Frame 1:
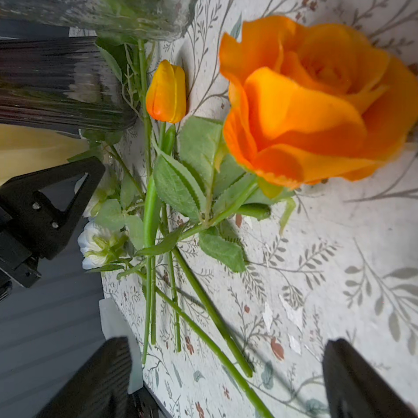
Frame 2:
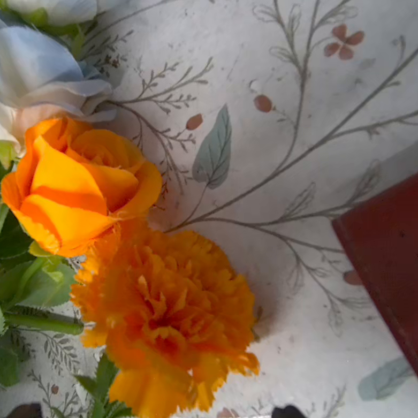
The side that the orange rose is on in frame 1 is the right.
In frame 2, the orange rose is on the left.
